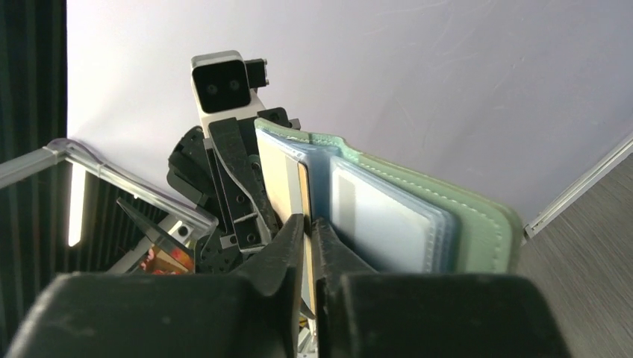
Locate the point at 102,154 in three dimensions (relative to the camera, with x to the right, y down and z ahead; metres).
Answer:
(-0.500, -0.069, 0.763)

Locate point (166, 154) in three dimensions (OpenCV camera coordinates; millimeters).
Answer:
(-326, -65, 721)

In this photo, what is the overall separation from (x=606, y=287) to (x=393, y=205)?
445 mm

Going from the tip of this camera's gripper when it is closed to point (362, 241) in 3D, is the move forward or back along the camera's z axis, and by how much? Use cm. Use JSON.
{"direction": "back", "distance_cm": 3.4}

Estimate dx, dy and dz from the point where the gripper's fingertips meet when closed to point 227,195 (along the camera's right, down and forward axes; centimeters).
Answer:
(-5.9, -0.9, 8.6)

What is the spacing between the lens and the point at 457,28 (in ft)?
1.603

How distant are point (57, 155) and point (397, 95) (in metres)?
0.755

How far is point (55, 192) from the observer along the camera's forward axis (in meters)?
2.608

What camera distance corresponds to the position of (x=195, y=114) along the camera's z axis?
25.85 inches

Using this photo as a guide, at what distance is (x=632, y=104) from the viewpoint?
48.8 cm

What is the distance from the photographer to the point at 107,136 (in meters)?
0.733

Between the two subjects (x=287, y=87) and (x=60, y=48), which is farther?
(x=60, y=48)

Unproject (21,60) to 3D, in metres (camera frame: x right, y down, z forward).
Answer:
(-1.571, -0.660, 1.724)

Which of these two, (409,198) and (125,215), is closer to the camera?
(409,198)

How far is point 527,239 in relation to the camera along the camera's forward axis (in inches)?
21.89

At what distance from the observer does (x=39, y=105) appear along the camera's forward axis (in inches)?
76.38

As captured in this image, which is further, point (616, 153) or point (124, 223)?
point (124, 223)

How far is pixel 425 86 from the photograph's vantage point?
541 millimetres

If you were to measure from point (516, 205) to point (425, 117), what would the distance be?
248 millimetres

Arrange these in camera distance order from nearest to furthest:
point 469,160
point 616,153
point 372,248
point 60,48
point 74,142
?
point 372,248
point 616,153
point 469,160
point 74,142
point 60,48

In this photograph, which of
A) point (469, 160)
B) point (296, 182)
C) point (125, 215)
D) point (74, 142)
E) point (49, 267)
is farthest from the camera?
point (125, 215)

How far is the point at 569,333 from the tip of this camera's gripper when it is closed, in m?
0.431

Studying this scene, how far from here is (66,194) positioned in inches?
107.64

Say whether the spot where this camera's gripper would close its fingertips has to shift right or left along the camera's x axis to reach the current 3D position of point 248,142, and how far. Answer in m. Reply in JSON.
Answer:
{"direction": "left", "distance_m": 0.046}

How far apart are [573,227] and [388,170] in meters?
0.505

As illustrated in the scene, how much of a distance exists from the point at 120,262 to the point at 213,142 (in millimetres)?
4773

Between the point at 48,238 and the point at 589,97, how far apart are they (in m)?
3.626
